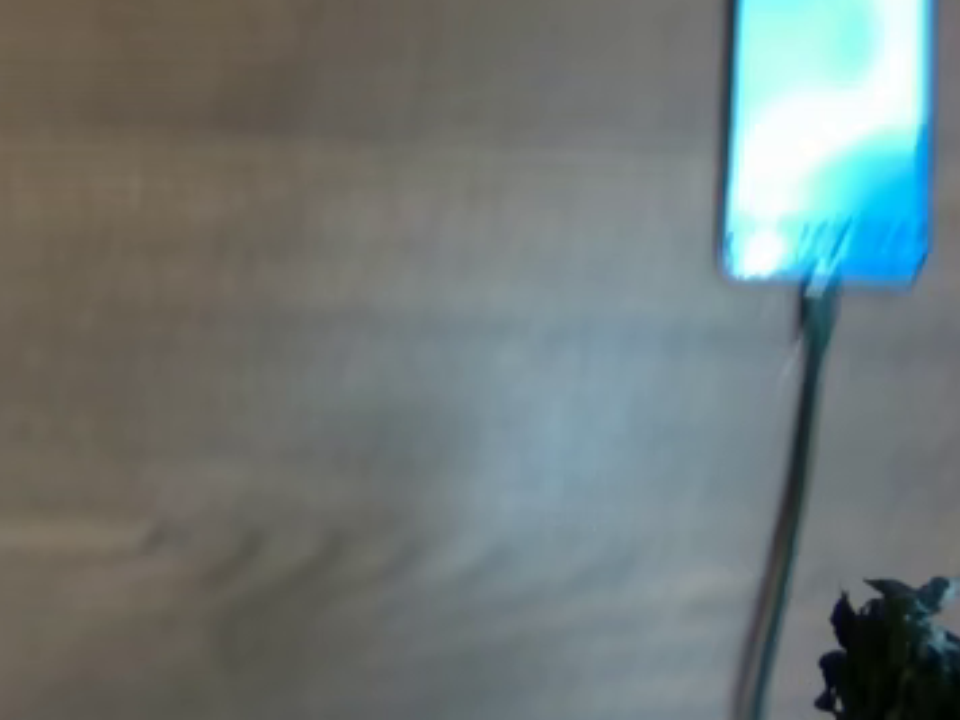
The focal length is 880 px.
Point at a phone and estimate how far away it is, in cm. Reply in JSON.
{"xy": [826, 214], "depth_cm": 33.8}
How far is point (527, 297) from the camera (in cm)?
35.0
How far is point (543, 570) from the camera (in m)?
0.33
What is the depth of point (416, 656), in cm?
33.2
